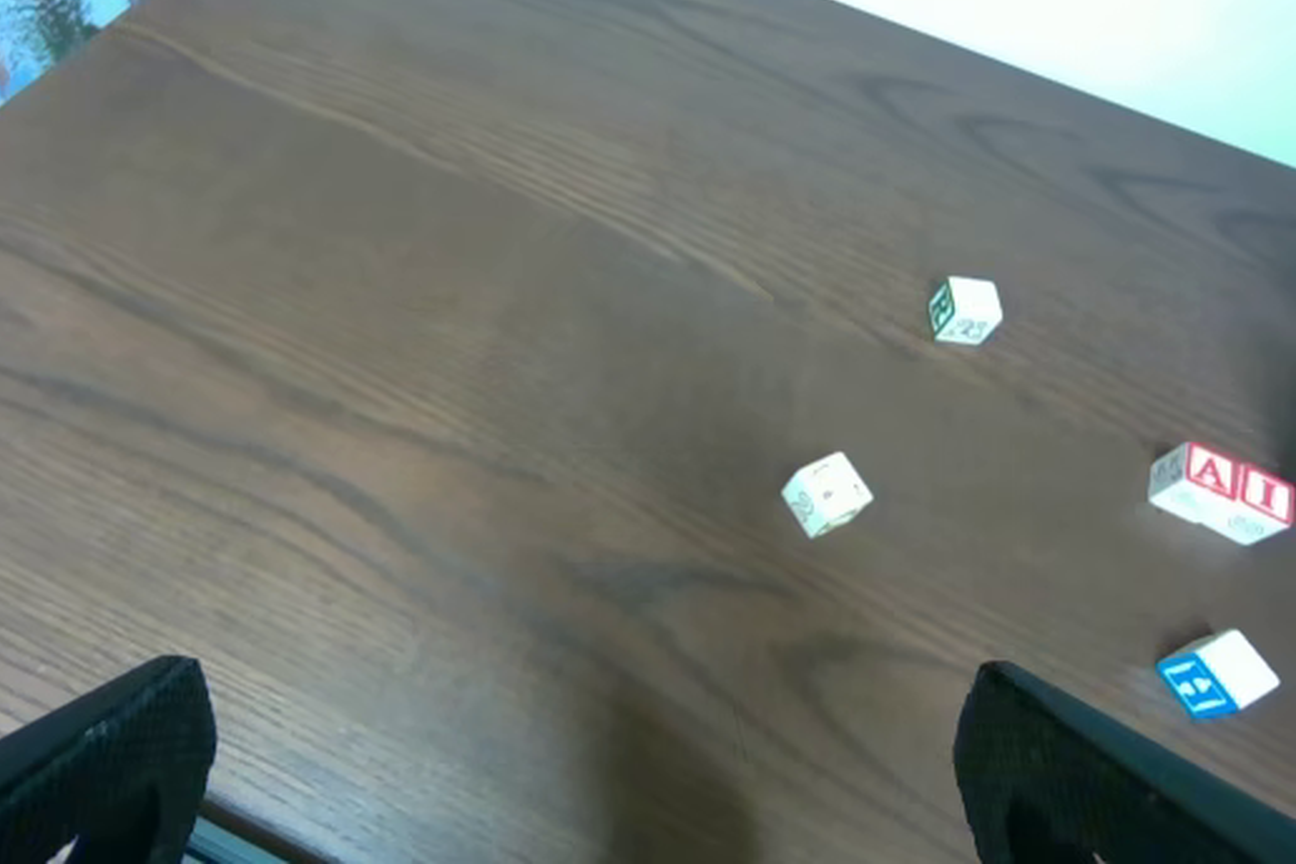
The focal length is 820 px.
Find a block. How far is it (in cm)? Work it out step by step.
Pixel: (1216, 674)
Edges: (1178, 699), (1257, 651)
Size in pixels = sqrt((1257 - 1178)**2 + (699 - 651)**2) = 92 px
True size ~ 4.3 cm
Distance from the camera = focal length * true size / size in pixels = 820 * 4.3 / 92 = 38.3 cm
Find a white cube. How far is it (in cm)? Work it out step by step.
Pixel: (827, 496)
Edges: (794, 514), (857, 473)
Size in pixels = sqrt((857 - 794)**2 + (514 - 473)**2) = 75 px
True size ~ 4.0 cm
Distance from the camera = focal length * true size / size in pixels = 820 * 4.0 / 75 = 43.7 cm
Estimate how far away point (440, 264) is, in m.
0.506
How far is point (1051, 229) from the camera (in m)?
0.585
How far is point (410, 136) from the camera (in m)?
0.558
